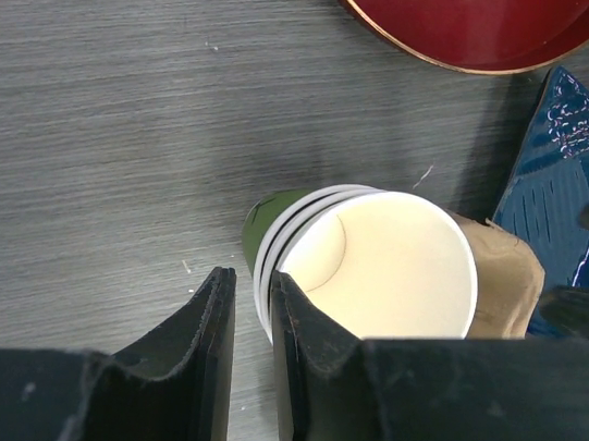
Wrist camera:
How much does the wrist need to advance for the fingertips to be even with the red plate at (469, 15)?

8.8 in.

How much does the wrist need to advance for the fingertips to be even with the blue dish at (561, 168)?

6.0 in.

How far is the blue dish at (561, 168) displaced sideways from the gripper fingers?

Right by 9.1 in.

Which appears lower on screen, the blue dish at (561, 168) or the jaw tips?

The jaw tips.

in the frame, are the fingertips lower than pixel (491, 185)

Yes.

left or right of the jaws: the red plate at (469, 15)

Right.

